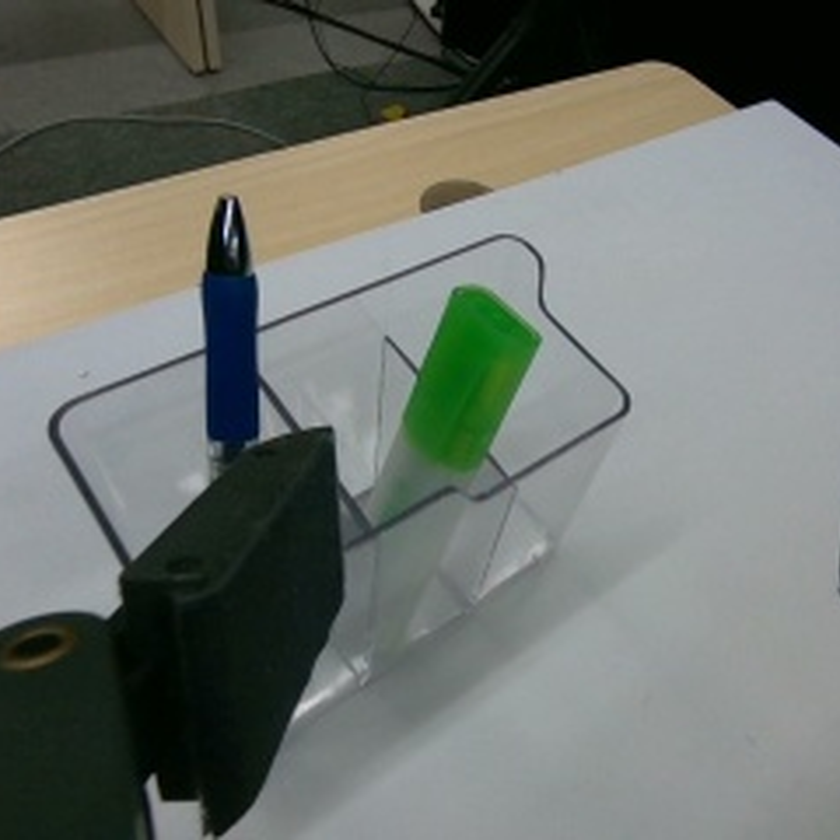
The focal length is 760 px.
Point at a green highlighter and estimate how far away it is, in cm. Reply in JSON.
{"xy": [488, 341], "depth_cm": 17.3}
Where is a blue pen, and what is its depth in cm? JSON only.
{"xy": [229, 285], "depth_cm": 16.0}
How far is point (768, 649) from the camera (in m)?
0.270
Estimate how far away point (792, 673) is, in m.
0.266
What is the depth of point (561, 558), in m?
0.275
